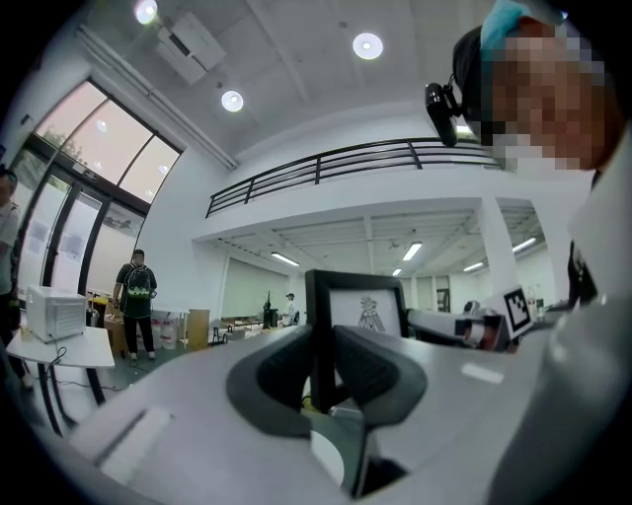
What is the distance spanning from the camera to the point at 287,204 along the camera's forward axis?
205.0cm

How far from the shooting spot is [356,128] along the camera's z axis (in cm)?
250.9

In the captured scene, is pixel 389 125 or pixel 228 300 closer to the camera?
pixel 389 125

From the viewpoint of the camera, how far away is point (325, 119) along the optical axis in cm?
263.8

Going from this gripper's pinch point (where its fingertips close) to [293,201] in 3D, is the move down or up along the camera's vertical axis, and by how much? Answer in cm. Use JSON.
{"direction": "up", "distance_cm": 75.8}

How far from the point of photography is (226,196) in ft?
10.37

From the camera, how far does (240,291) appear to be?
4.42 meters

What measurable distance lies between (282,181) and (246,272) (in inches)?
137.69

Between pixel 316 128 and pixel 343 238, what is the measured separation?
8.615 ft

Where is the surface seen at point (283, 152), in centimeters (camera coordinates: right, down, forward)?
(-86.9, -232.8, 306.0)

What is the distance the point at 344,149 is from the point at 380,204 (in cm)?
137.2

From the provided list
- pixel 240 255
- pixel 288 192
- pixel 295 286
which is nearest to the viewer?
pixel 288 192

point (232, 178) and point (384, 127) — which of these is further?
point (232, 178)

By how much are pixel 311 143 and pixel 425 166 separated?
231.5cm

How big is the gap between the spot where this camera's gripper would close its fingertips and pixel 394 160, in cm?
258.4

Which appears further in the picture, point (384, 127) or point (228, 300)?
point (228, 300)

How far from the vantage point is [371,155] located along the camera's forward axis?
207.9 cm

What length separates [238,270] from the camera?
4.43 metres

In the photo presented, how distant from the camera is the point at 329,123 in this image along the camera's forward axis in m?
2.73

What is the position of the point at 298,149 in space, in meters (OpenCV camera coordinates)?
(-0.492, -2.260, 2.894)

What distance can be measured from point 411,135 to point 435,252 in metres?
3.02

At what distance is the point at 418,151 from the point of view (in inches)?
72.24

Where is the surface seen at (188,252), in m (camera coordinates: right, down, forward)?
(-3.154, 0.015, 2.848)

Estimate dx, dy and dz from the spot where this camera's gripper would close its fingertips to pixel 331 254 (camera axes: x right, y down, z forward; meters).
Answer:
(0.296, 0.053, 4.248)

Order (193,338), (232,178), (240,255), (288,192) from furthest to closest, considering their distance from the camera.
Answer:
(240,255)
(232,178)
(193,338)
(288,192)

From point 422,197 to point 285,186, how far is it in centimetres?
203.0

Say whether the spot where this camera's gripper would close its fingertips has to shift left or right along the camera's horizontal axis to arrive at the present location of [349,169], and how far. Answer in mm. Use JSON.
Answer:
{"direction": "right", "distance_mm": 435}
